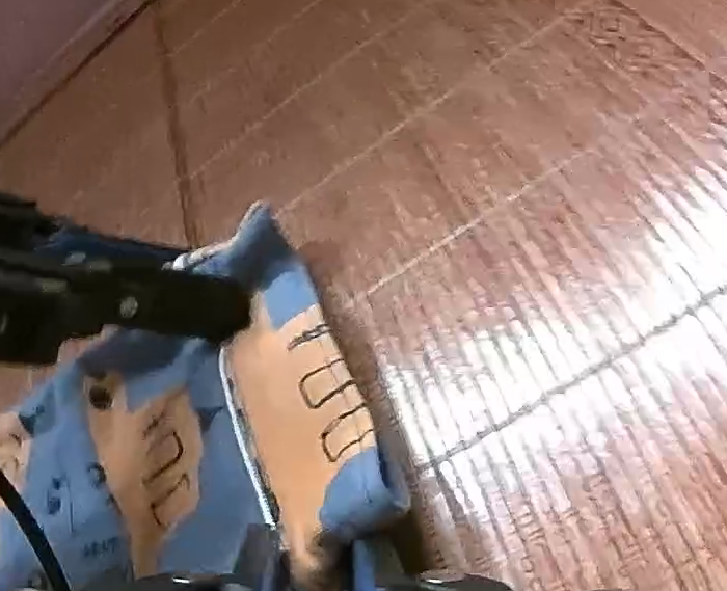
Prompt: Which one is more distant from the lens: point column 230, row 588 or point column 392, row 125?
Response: point column 392, row 125

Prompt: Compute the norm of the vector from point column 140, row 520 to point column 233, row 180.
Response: 14.1 cm

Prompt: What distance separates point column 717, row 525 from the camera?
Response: 13.4 cm

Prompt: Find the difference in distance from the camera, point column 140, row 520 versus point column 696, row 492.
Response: 7.2 cm

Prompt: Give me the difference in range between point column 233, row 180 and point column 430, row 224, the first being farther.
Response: 7.6 cm

